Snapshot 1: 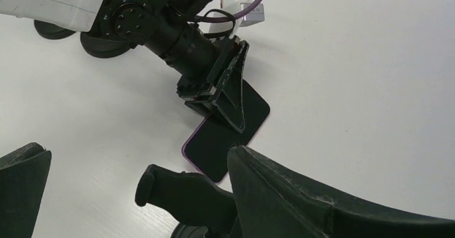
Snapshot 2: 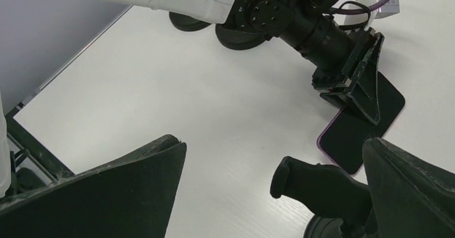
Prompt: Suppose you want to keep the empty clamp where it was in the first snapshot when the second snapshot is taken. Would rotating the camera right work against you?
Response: no

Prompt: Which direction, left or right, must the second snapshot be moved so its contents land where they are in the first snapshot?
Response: left

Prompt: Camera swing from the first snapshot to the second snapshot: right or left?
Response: left

